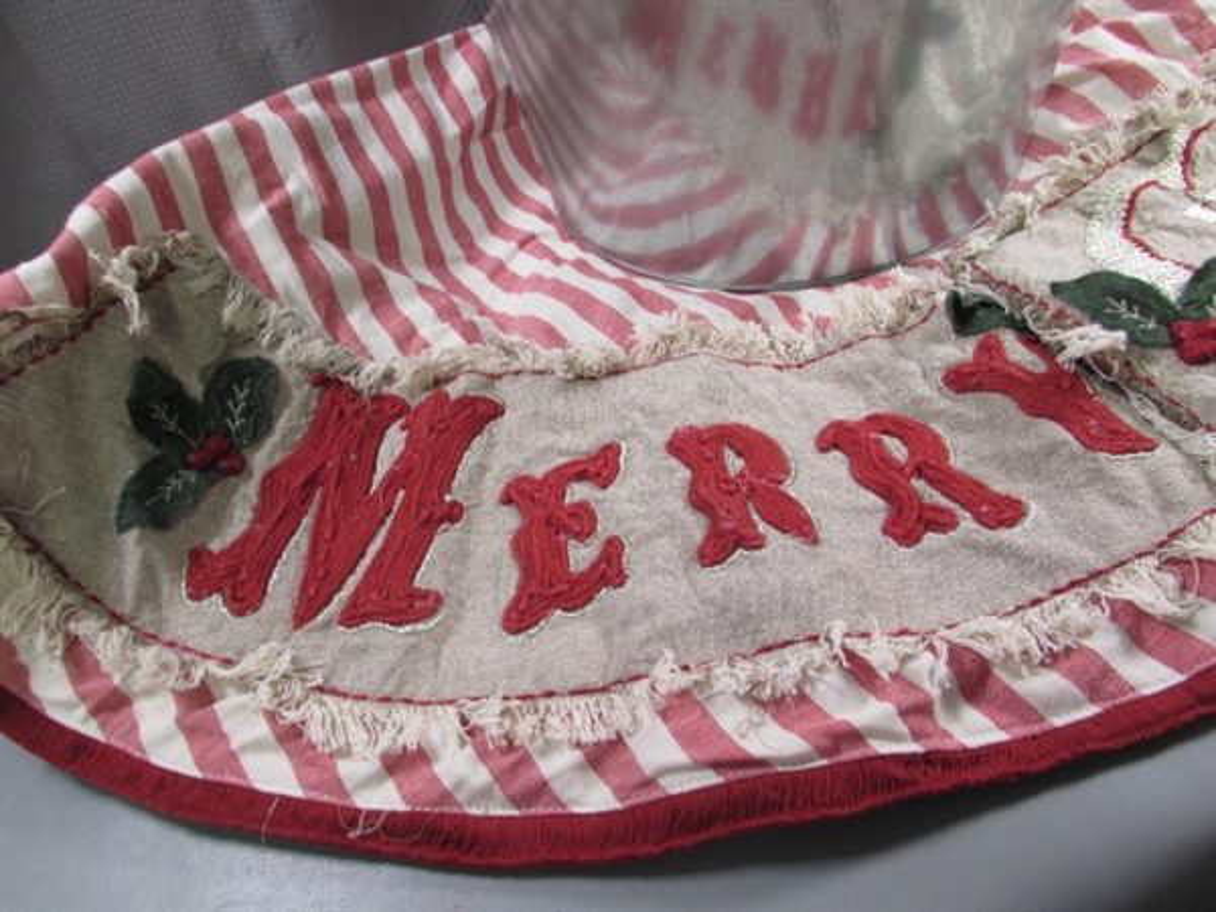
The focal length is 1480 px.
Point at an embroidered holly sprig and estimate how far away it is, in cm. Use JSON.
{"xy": [191, 436], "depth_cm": 62.4}
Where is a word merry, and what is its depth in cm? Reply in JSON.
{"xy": [560, 521], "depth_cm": 60.3}
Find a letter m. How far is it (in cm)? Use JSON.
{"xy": [353, 507], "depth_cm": 61.8}
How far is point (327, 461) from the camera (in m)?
0.631
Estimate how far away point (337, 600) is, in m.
0.593
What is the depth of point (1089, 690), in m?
0.541
